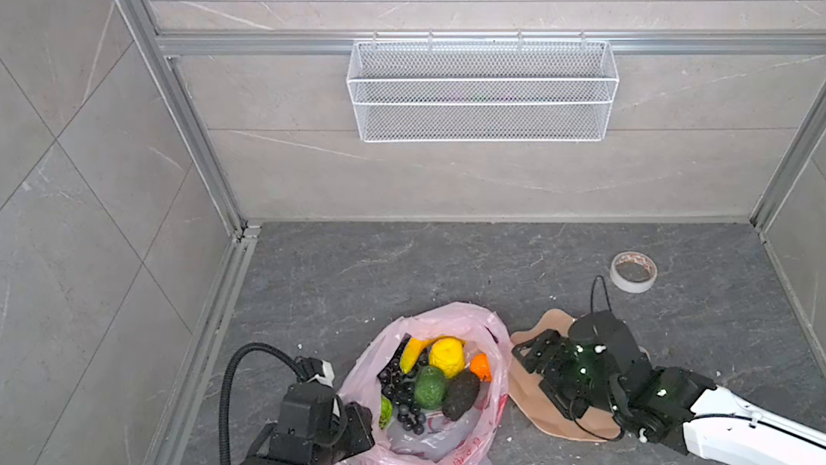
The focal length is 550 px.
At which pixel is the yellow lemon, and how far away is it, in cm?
(449, 353), 95.5 cm
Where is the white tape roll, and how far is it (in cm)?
(623, 283), 110.9 cm
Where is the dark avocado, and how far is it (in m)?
(462, 389), 0.922 m
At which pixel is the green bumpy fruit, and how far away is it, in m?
(431, 385), 0.913 m
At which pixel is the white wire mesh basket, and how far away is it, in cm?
(556, 100), 89.3 cm
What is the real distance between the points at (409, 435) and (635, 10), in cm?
79.3
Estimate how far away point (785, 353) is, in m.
1.027
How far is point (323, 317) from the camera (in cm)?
106.9
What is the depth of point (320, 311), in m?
1.082
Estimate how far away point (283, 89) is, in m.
1.013
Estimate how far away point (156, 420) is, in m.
0.990
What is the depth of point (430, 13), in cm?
90.6
